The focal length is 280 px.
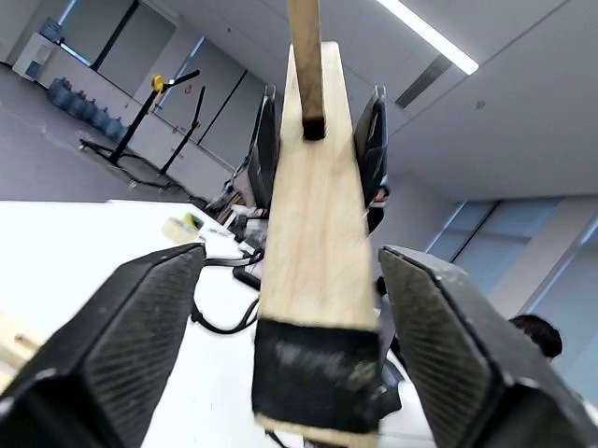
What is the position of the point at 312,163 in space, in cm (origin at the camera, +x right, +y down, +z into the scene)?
(0.6, -3.9, 14.4)

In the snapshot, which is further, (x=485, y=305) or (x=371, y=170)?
(x=371, y=170)

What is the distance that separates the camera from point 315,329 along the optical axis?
0.320 ft

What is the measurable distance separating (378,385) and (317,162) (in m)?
0.103

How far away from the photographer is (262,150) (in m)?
0.138

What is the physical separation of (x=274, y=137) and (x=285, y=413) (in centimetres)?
11.9

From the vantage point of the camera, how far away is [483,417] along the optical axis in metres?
0.049

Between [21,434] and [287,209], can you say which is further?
[287,209]

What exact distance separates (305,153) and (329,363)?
4.07 inches

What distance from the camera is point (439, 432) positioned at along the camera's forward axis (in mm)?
62

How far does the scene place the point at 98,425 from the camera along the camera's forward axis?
0.052m

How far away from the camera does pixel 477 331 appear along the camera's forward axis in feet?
0.180

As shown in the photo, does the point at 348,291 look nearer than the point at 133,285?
No

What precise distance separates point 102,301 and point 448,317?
74 millimetres

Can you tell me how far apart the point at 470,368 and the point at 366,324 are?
0.150 ft

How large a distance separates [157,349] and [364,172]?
0.115m

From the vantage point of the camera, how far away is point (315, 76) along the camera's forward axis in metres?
0.131

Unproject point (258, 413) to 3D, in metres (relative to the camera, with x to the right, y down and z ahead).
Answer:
(-0.013, 0.054, 0.089)

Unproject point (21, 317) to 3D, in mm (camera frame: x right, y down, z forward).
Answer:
(-352, 100, 354)

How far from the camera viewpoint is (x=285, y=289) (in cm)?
10.6

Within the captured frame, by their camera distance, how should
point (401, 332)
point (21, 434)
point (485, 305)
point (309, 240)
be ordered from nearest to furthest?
1. point (21, 434)
2. point (485, 305)
3. point (401, 332)
4. point (309, 240)

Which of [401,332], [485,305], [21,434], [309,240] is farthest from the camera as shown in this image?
[309,240]

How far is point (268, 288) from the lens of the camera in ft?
0.350
